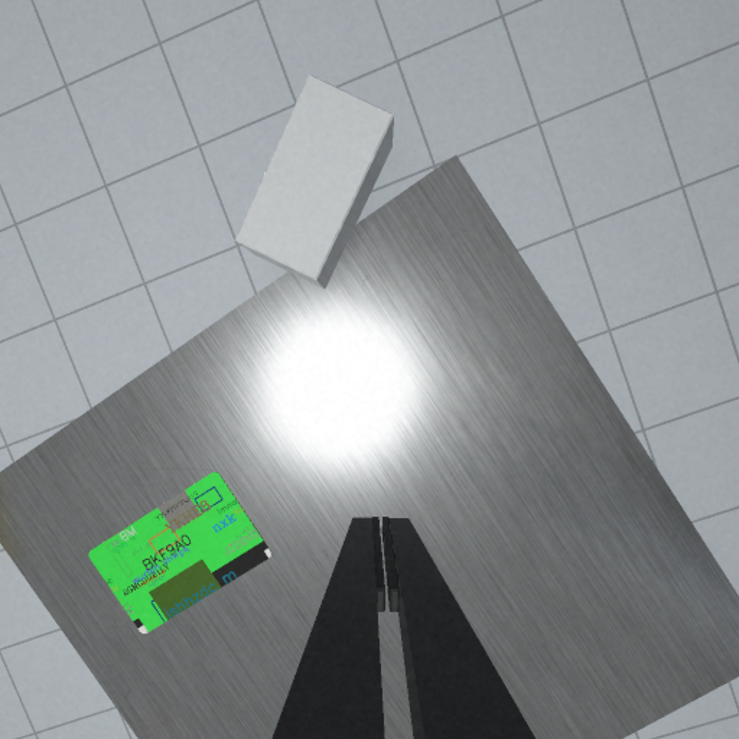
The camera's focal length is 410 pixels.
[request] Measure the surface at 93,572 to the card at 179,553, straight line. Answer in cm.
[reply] around 5.0 centimetres
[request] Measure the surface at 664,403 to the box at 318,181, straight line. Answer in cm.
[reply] around 19.4 centimetres
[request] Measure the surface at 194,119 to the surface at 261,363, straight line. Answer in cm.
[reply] around 12.5 centimetres
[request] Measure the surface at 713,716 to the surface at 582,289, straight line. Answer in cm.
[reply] around 23.0 centimetres
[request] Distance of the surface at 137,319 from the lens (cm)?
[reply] around 20.8 centimetres
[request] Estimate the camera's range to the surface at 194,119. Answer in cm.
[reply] around 20.2 centimetres
